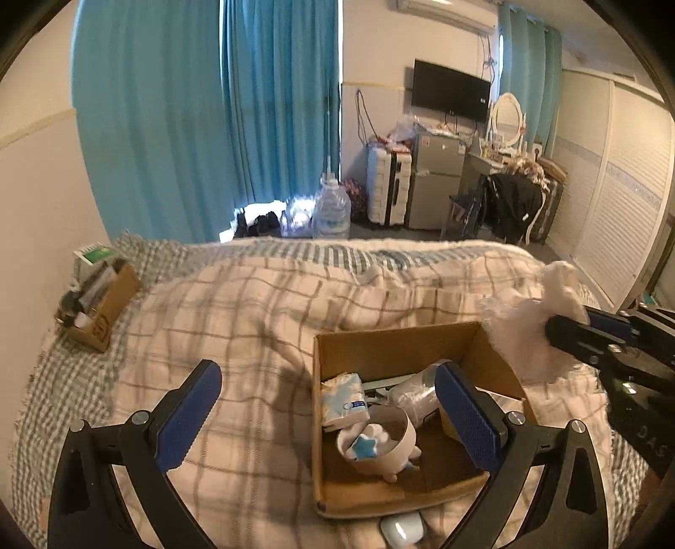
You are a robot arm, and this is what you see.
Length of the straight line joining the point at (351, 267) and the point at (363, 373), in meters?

0.199 meters.

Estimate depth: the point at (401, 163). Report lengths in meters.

1.642 meters.

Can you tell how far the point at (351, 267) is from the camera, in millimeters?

455 millimeters.

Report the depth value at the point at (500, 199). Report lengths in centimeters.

109.7 centimeters.

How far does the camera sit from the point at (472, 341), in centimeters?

30.4 centimeters.

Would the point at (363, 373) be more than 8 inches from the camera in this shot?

Yes.

